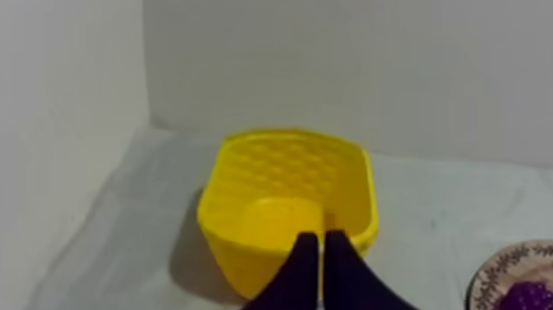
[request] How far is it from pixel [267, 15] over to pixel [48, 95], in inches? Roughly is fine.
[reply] roughly 15 in
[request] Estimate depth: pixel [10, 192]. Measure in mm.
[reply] Depth: 402 mm.
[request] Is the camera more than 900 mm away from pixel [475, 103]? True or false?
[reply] False.
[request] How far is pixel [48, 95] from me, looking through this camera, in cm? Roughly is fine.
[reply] Looks like 45 cm.
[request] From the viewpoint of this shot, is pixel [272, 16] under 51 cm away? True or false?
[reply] False.
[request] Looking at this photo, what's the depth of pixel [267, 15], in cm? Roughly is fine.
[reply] Looks like 66 cm.
